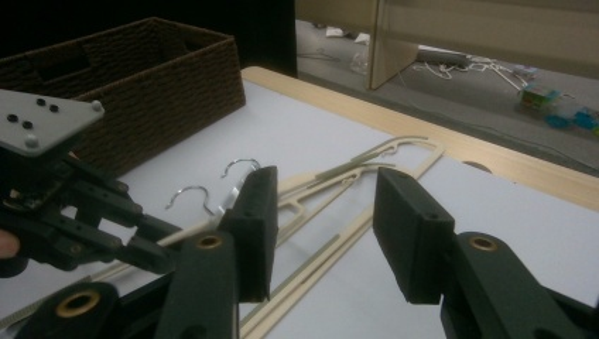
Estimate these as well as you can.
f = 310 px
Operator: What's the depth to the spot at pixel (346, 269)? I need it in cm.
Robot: approx. 29.9 cm
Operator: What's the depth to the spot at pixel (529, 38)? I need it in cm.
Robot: approx. 130.4 cm
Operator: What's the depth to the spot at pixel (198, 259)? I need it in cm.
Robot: approx. 6.3 cm
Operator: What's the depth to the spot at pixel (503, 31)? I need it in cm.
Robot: approx. 134.9 cm
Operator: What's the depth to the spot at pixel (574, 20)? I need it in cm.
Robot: approx. 118.2 cm
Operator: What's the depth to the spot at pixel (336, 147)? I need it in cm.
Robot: approx. 44.5 cm
